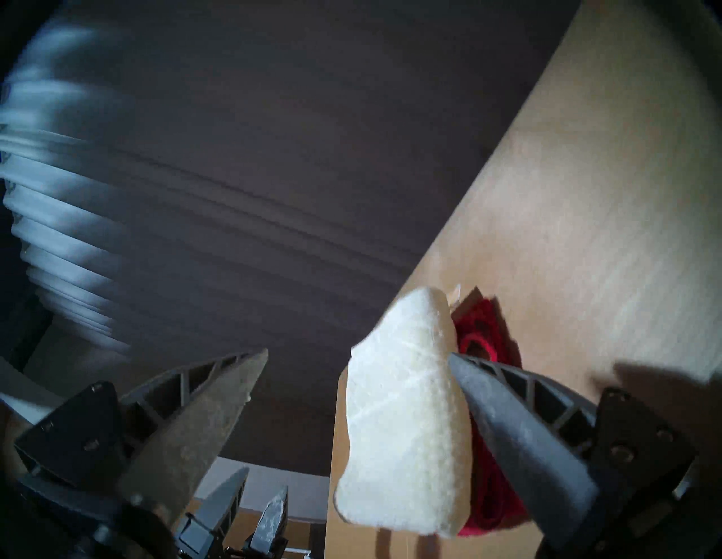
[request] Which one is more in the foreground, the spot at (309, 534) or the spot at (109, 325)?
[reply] The spot at (309, 534).
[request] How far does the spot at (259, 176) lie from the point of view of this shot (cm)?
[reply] 92.7 cm.
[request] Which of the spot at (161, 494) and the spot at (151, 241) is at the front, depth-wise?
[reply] The spot at (161, 494).
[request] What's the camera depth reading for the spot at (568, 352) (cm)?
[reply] 17.4 cm.
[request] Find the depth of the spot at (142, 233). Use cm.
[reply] 111.3 cm.
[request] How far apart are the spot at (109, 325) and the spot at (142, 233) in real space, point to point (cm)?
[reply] 106.3 cm.
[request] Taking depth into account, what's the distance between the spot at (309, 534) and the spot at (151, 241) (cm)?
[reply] 148.4 cm.
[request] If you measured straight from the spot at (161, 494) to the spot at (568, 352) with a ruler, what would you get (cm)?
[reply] 23.1 cm.
